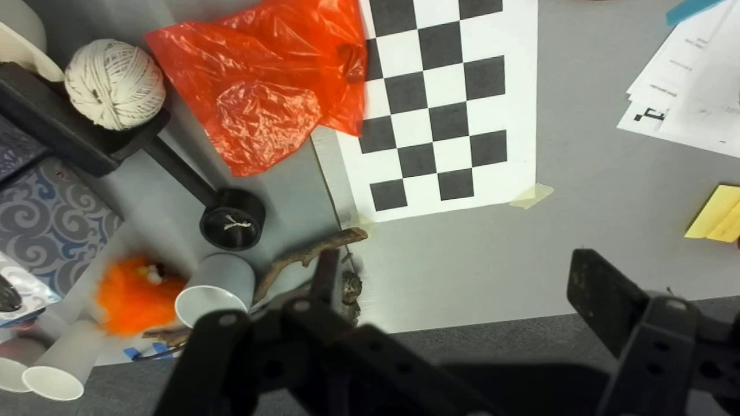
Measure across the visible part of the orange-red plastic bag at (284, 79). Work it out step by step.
True size ≈ 18.0 cm
Opposite edges: (189, 106), (367, 57)
Size in pixels = sqrt((367 - 189)^2 + (106 - 57)^2) = 185 px
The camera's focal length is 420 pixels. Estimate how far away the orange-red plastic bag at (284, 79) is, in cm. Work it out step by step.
Distance = focal length * true size / size in pixels = 420 * 18.0 / 185 = 40.9 cm
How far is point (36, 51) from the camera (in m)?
0.343
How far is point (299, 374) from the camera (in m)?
0.117
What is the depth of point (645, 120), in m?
0.452
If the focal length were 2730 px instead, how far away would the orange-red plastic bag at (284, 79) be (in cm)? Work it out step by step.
Distance = focal length * true size / size in pixels = 2730 * 18.0 / 185 = 265.6 cm
